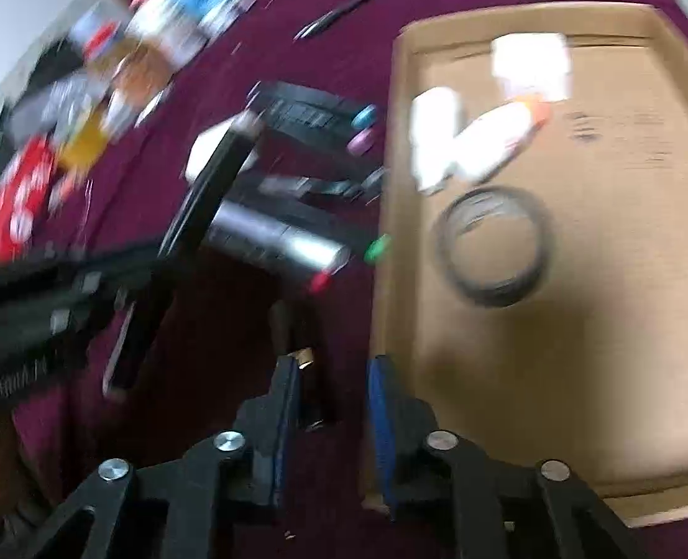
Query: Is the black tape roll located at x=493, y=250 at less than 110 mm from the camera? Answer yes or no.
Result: no
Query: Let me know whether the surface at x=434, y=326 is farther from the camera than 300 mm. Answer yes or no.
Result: no
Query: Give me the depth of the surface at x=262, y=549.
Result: 167 mm
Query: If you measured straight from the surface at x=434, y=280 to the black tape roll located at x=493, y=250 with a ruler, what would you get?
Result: 34 mm
